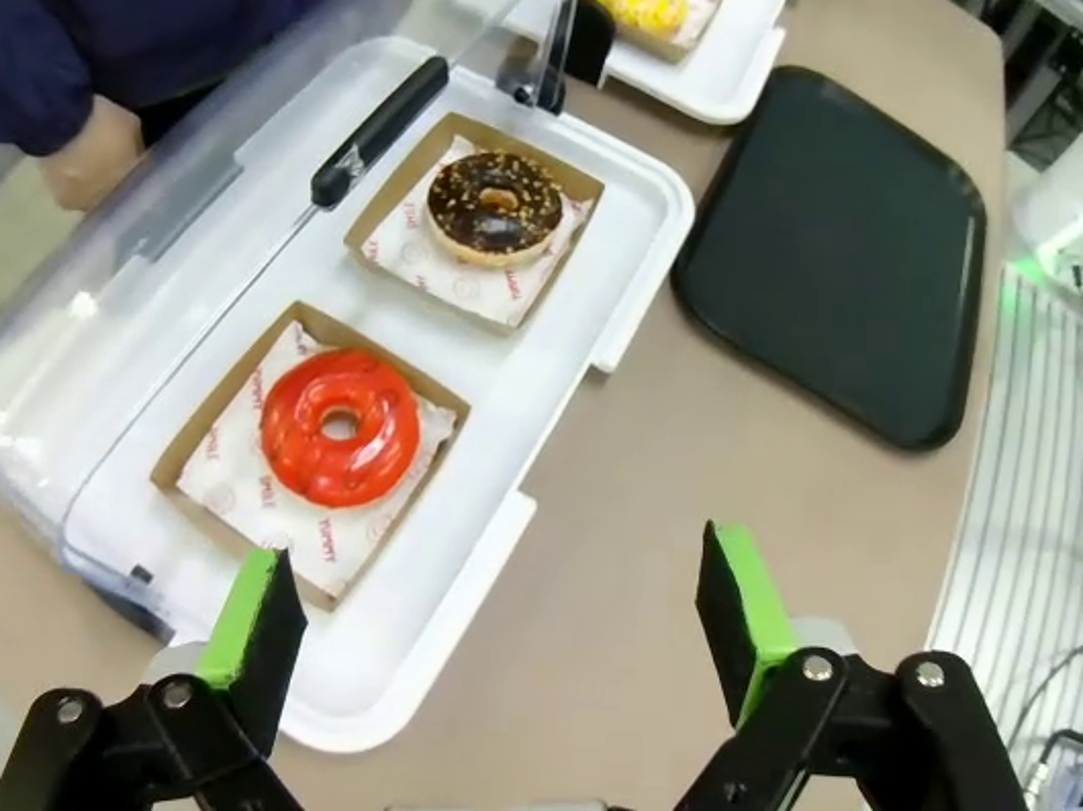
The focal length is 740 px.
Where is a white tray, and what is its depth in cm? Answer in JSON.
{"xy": [374, 652], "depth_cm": 38.9}
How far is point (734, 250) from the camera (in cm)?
53.4
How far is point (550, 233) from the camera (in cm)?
49.0
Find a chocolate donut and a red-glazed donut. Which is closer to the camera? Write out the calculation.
Chocolate donut: at (493, 203), depth ≈ 50.5 cm
Red-glazed donut: at (334, 472), depth ≈ 39.8 cm
Comparison: 39.8 < 50.5
Closer: red-glazed donut
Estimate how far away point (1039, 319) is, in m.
0.708
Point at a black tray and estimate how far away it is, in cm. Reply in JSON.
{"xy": [830, 260], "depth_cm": 54.1}
